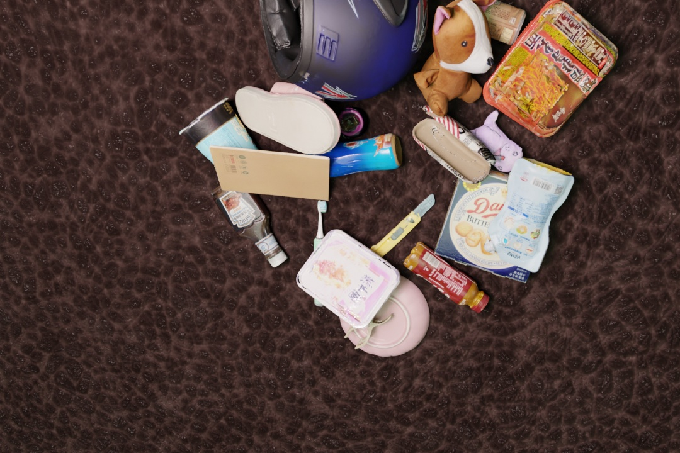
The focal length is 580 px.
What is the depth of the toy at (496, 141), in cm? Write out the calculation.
Edge pixels: (484, 121), (513, 163)
Real size ≈ 9.1 cm
Apparent size = sqrt((513 - 484)^2 + (163 - 121)^2) = 51 px
Distance = focal length * real size / apparent size = 580 * 9.1 / 51 = 103.5 cm
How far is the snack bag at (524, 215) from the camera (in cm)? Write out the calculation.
Edge pixels: (547, 164), (508, 262)
Real size ≈ 18.6 cm
Apparent size = sqrt((547 - 508)^2 + (262 - 164)^2) = 105 px
Distance = focal length * real size / apparent size = 580 * 18.6 / 105 = 102.7 cm
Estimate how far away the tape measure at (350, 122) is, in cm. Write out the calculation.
Edge pixels: (352, 107), (352, 138)
Real size ≈ 5.8 cm
Apparent size = 138 - 107 = 31 px
Distance = focal length * real size / apparent size = 580 * 5.8 / 31 = 108.5 cm
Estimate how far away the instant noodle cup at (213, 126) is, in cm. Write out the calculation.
Edge pixels: (224, 98), (256, 149)
Real size ≈ 11.4 cm
Apparent size = sqrt((256 - 224)^2 + (149 - 98)^2) = 60 px
Distance = focal length * real size / apparent size = 580 * 11.4 / 60 = 110.2 cm
